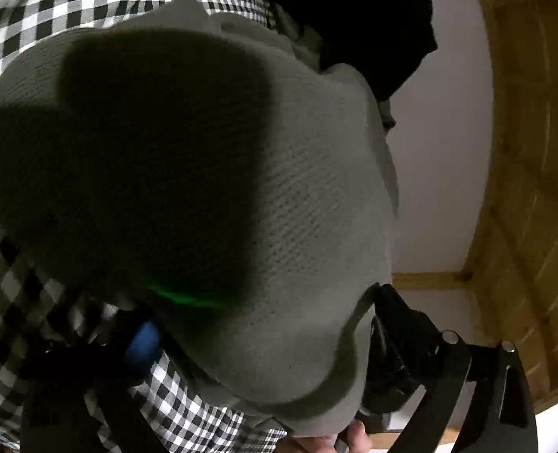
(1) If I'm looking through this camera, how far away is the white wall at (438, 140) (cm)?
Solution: Approximately 93.6 cm
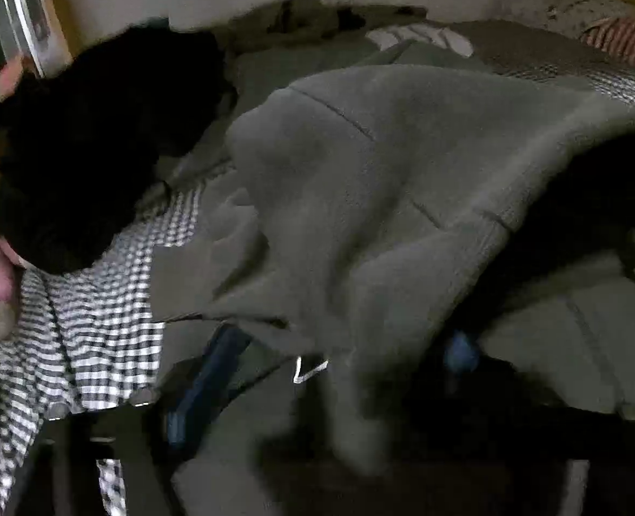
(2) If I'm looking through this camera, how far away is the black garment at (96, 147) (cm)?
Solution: Approximately 33.2 cm
